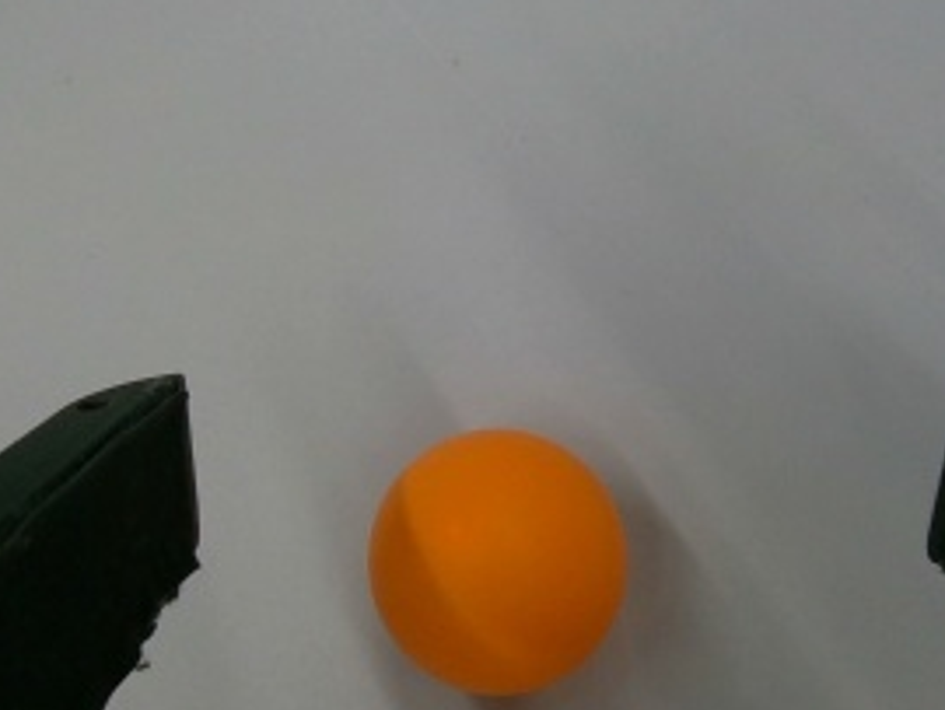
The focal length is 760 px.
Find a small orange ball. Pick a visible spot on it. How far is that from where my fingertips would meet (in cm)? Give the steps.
Where the fingertips would meet: at (545, 390), depth ≈ 11.2 cm
Small orange ball: at (498, 561), depth ≈ 10.9 cm
Ahead = object depth - fingertip depth = 10.9 - 11.2 = -0.3 cm
Right of the fingertips ≈ -0.7 cm
Down from the fingertips ≈ 2.4 cm
Total distance = √(ahead² + right² + down²) = √((-0.3)² + (-0.7)² + 2.4²) = 2.5 cm
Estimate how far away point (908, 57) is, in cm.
18.0
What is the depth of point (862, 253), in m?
0.16
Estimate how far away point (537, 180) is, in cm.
17.5
